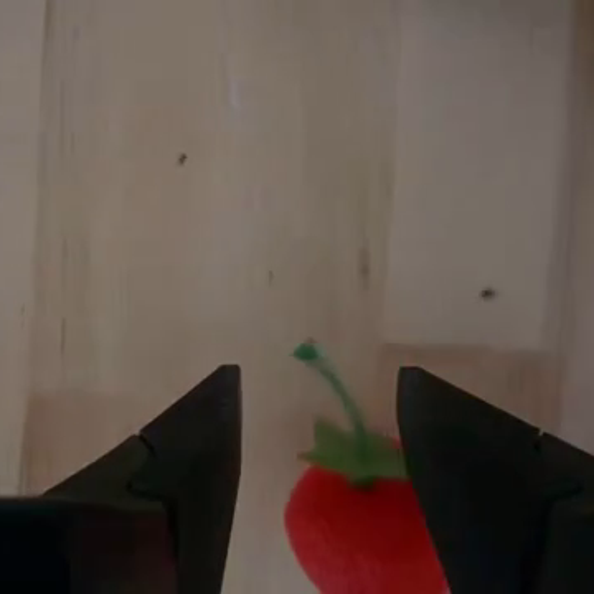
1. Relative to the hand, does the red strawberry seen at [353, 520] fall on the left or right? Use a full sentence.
In the photo, the red strawberry seen at [353, 520] is found to the right of the gripper.
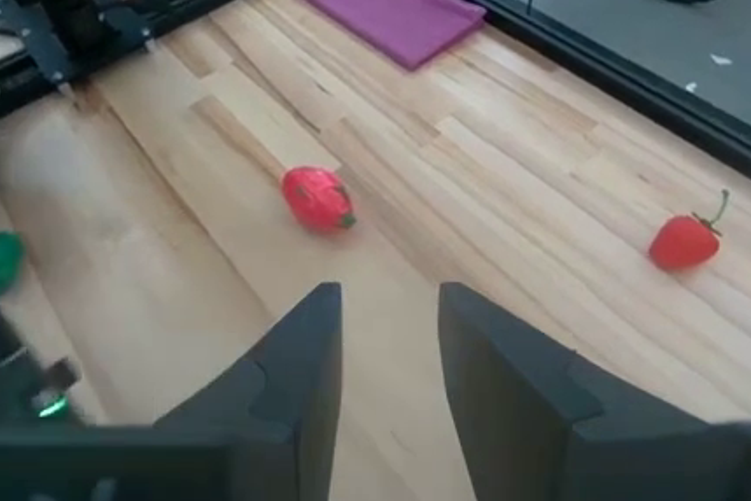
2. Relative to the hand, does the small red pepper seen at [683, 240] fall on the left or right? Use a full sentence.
In the photo, the small red pepper seen at [683, 240] is found to the right of the gripper.
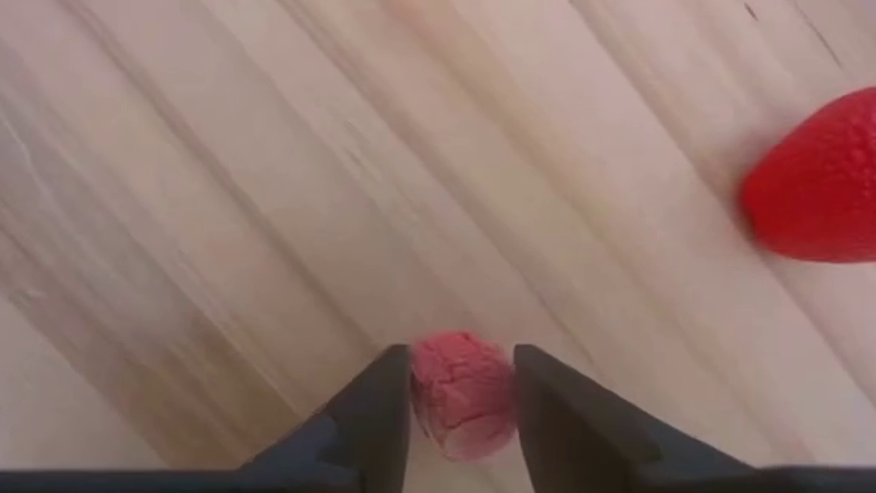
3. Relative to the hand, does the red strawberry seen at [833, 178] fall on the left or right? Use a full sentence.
In the photo, the red strawberry seen at [833, 178] is found to the right of the gripper.
